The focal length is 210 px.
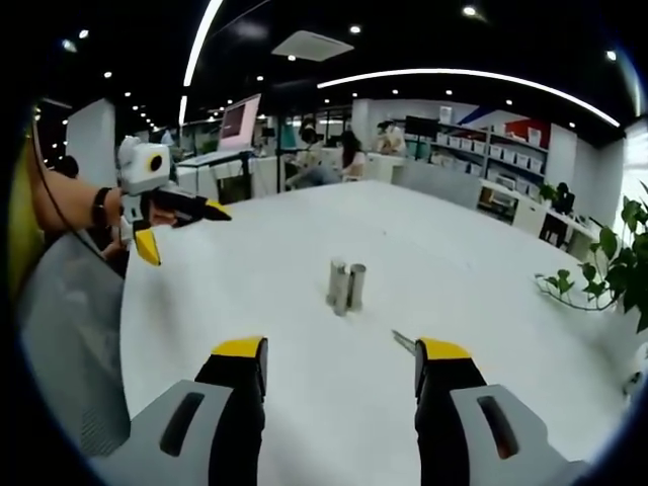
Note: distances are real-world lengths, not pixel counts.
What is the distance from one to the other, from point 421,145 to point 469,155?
1.51m

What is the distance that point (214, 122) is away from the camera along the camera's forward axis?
4.34 metres

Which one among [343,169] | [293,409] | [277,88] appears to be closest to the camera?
[293,409]

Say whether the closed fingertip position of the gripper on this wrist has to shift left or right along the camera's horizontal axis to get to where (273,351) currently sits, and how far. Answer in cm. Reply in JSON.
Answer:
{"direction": "left", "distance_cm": 7.1}

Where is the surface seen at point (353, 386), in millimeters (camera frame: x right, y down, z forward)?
(21, 140, 184)

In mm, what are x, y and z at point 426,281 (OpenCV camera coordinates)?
(163, 60, 350)

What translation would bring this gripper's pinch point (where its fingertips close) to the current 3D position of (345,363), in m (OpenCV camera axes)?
(0.009, 0.065, 0.084)

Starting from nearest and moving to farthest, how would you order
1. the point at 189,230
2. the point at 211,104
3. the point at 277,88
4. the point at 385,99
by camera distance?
the point at 189,230, the point at 277,88, the point at 211,104, the point at 385,99

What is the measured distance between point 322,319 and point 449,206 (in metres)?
0.84

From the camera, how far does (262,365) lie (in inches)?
3.39

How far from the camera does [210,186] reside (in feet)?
5.75

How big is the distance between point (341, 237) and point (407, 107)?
579.9 centimetres

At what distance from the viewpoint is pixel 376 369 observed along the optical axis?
20.4 cm

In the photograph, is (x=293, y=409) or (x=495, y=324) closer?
(x=293, y=409)

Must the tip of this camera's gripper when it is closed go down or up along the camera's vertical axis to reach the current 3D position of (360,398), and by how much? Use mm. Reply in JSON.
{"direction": "down", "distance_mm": 85}

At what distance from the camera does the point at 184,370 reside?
16.8 centimetres

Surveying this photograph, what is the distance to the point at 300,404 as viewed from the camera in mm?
163

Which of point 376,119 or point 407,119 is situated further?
point 376,119

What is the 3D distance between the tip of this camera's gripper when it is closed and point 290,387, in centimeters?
10.5

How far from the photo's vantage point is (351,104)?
5386 mm

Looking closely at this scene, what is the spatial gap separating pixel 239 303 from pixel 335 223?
34.6cm

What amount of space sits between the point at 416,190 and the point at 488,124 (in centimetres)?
470.4

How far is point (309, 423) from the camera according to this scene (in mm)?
145

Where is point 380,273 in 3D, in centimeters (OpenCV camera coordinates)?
(8.1, 4.6, 36.7)

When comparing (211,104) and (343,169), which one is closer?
(343,169)

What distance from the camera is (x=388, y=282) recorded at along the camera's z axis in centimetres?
34.5

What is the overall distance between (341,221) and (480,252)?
0.38 metres
